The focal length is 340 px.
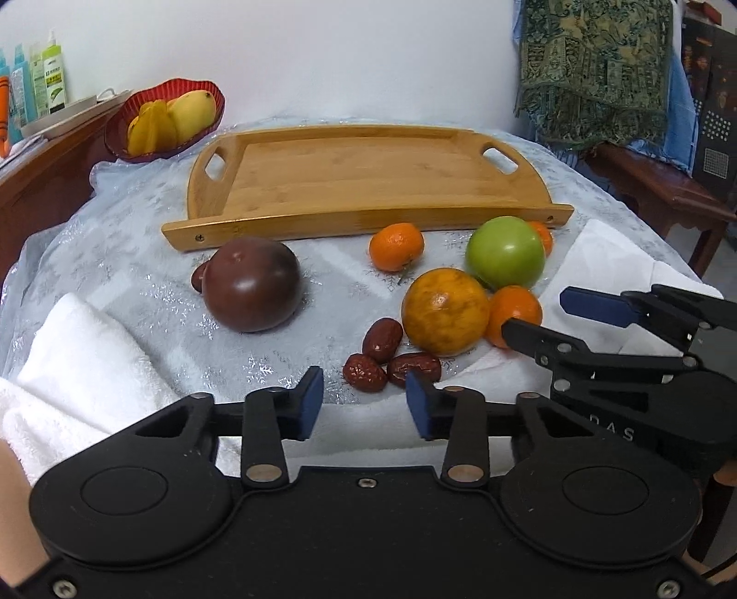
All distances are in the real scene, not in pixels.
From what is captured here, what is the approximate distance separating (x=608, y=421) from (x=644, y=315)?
0.324 ft

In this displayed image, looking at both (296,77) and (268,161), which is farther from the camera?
(296,77)

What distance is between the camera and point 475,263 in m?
0.234

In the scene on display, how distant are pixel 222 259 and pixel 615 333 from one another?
29.0 centimetres

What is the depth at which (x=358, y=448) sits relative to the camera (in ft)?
0.536

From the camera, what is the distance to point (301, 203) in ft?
1.004

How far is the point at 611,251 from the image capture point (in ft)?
0.964

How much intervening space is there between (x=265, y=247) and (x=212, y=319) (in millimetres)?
62

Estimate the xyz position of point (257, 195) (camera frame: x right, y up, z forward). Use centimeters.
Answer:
(-10.7, 9.3, 31.7)

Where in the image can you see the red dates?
(408, 367)

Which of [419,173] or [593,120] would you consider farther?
[593,120]

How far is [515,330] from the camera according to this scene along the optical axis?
17.7 cm

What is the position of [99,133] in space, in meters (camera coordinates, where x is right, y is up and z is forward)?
(-0.468, 0.274, 0.418)

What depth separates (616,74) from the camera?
587mm

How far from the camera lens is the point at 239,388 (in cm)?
18.4

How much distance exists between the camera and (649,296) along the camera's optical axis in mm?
153

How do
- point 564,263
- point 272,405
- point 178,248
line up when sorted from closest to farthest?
point 272,405
point 178,248
point 564,263

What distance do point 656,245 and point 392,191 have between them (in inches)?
15.00
